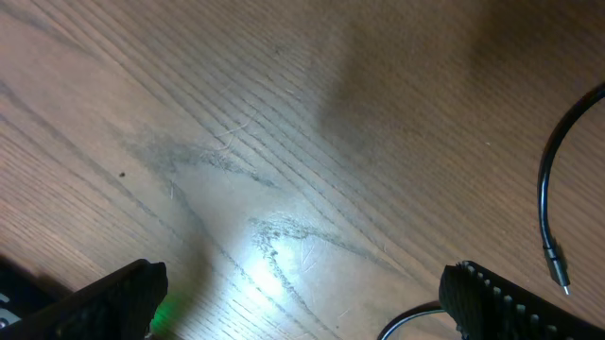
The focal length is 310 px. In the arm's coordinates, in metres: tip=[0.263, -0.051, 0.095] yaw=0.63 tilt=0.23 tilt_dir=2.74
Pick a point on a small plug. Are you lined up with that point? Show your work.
Small plug: pixel (553, 253)
Going straight down, the gripper lands at: (322, 180)
Offset right in the picture ≈ 0.144 m
Offset up in the picture ≈ -0.040 m
Picture right, in the arm's axes = (cos(yaw), sin(yaw)) = (cos(0.63), sin(0.63)) = (0.808, 0.589)
Picture up, in the arm's axes = (-sin(yaw), cos(yaw)) = (-0.589, 0.808)
Move = offset right × picture right + offset up × picture up = 0.144 × (0.808, 0.589) + (-0.040) × (-0.589, 0.808) = (0.140, 0.052) m
Target = tip + move = (0.263, -0.051) + (0.140, 0.052) = (0.403, 0.001) m
Distance to move = √(0.140² + 0.052²) = 0.149 m
Lined up (within 0.02 m)? 0.149 ≥ 0.02, so no
